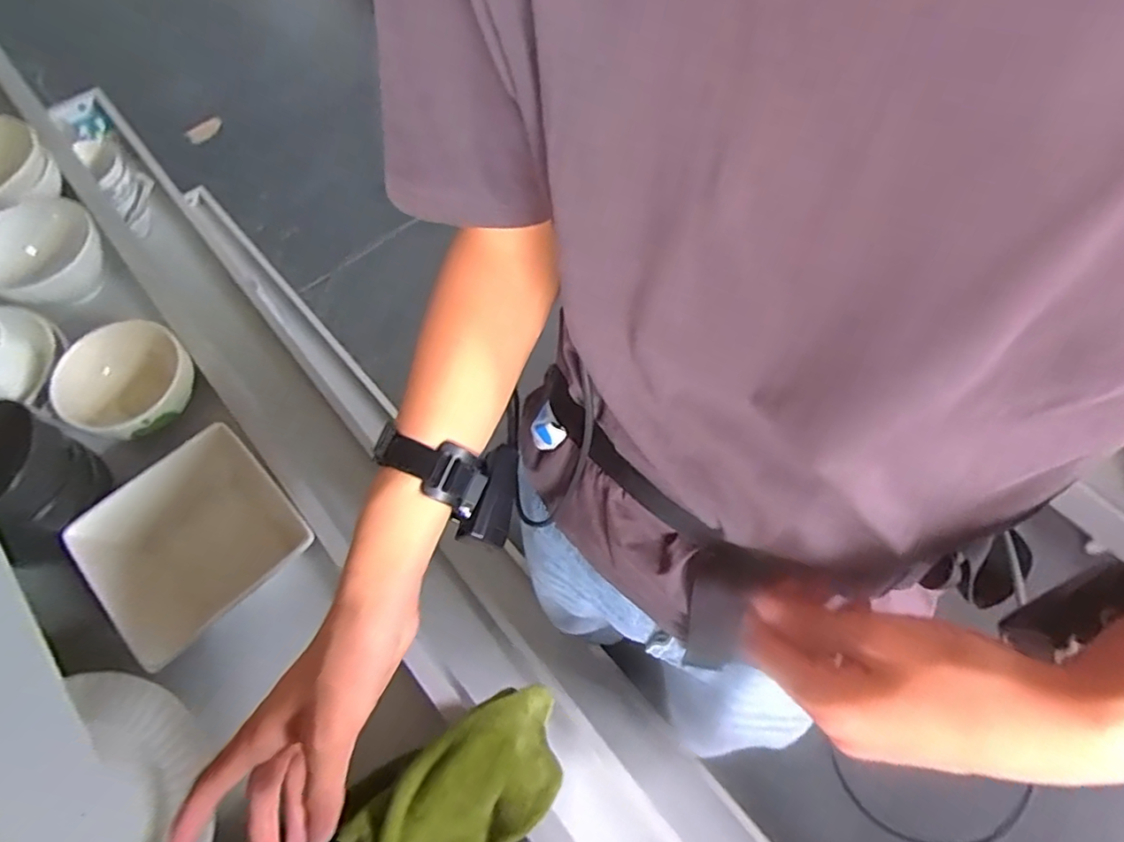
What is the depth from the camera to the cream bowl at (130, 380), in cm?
56.5
